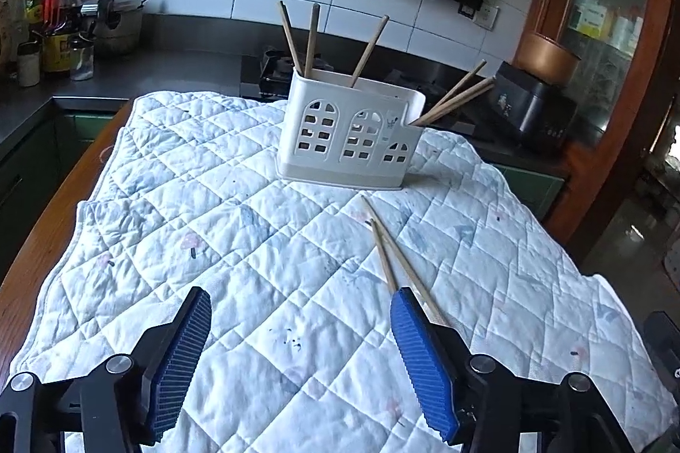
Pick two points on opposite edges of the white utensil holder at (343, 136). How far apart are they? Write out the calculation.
Actual size ≈ 15.6 cm
Opposite edges: (341, 186), (361, 78)
Size in the image = √((361 − 341)² + (186 − 78)²) = 110 px
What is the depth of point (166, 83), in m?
0.779
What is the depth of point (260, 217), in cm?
40.5
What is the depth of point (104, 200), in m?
0.369
